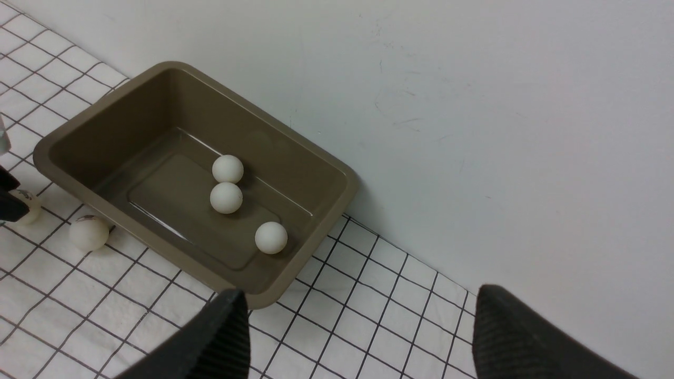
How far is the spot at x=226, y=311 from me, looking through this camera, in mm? 100
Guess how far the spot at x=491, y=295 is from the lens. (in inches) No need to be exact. 4
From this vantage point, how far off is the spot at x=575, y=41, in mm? 385
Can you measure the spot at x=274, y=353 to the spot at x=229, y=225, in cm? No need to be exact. 17
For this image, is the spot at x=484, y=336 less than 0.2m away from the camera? yes
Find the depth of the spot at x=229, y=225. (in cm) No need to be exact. 61
